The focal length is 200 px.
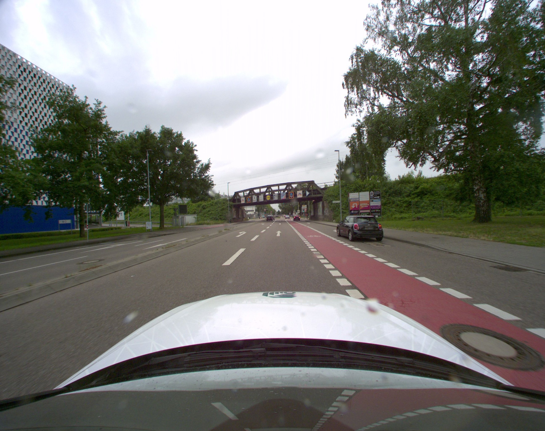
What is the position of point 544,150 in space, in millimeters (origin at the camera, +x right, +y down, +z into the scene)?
(14744, -3467, 11223)

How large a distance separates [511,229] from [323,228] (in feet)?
42.9

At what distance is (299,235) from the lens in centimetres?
1496

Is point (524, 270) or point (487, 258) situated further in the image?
point (487, 258)

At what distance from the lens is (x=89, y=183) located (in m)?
18.8

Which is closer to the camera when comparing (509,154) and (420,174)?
(509,154)

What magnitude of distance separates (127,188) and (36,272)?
75.8 feet

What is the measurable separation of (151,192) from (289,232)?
76.6 feet

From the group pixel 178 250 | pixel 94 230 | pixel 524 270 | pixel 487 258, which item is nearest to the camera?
pixel 524 270

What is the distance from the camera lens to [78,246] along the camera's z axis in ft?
47.5

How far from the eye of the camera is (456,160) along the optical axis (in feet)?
48.1

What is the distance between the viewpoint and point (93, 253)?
1027cm

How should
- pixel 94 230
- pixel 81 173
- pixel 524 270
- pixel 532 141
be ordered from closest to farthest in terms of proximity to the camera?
pixel 524 270 → pixel 532 141 → pixel 81 173 → pixel 94 230

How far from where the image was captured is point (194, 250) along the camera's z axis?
9323mm

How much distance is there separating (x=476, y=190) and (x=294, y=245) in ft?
45.8

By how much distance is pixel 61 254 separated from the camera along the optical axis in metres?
10.7

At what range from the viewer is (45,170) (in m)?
17.8

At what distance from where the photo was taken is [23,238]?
72.3 ft

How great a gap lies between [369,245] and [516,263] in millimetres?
4538

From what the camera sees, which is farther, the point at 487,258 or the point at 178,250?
the point at 178,250

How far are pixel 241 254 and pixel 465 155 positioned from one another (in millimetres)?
17778

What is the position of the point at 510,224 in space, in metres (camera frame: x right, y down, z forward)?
(13.78, 0.57, 11.99)

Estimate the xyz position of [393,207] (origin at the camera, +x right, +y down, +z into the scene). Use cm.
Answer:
(1648, -90, 2875)
